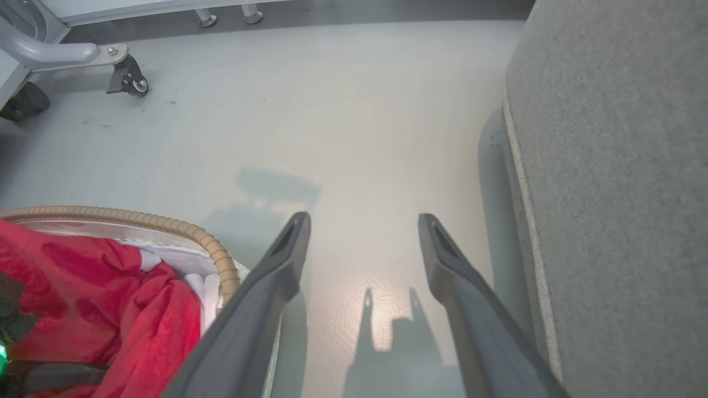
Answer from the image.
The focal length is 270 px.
Q: What distance is pixel [162, 307] from the camera at?
1. 21 cm 2. 36 cm
A: 1.
Q: Of pixel [488, 297] and pixel [354, 285], which one is farther from the camera?
1. pixel [488, 297] 2. pixel [354, 285]
A: 2.
Q: camera to pixel [276, 284] distance pls
1. 4 cm 2. 16 cm 3. 2 cm 4. 8 cm
A: 4.
Q: Compute the depth of pixel [565, 117] in camera coordinates.
1. 33 cm 2. 8 cm 3. 67 cm 4. 16 cm
A: 4.
Q: From this vantage point, how far off is pixel [253, 112]?
1. 16 cm 2. 26 cm 3. 44 cm
A: 3.
Q: How far does the camera sit from pixel [176, 244]?
1. 13 cm 2. 42 cm 3. 23 cm 4. 7 cm
A: 3.
